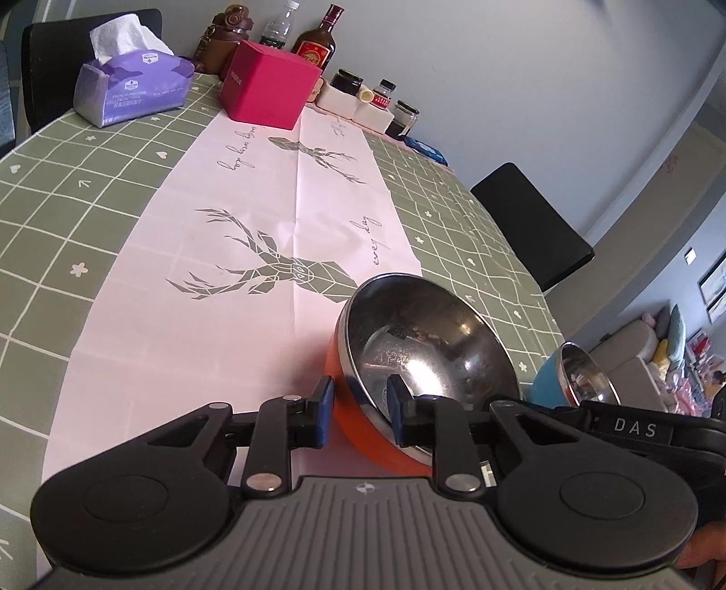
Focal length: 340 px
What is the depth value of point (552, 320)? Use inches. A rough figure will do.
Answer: 19 in
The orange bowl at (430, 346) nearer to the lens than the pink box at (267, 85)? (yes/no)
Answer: yes
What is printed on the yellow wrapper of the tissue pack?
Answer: The tissue pack's wrapper is purple, not yellow, and it has small white logos on it.
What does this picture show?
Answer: A black gripper is holding the rim of a metal-lined bowl over a table covered with green and pink cloth, with tissues, a box, bottles and jars farther back.
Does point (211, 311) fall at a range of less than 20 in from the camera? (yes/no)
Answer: yes
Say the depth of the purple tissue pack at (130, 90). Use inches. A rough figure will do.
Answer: 11 in
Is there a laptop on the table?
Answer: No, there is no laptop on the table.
